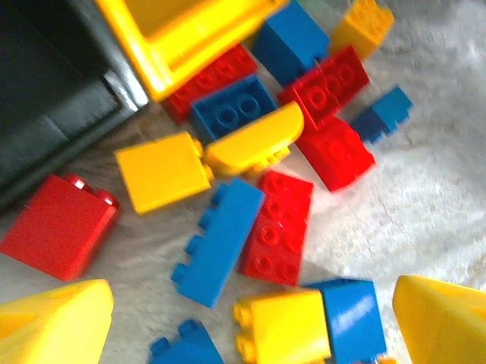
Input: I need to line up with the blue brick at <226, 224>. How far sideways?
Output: 1.2 centimeters left
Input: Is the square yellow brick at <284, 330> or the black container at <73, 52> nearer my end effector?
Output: The square yellow brick
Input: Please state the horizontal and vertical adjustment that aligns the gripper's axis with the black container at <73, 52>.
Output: 9.8 centimeters left and 6.6 centimeters up
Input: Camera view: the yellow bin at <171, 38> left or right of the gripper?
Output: Left
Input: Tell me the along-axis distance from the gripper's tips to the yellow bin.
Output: Around 10.3 centimeters
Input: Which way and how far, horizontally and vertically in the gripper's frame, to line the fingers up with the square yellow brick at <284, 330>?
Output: 1.7 centimeters right and 5.8 centimeters down
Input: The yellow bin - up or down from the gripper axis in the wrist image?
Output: Up
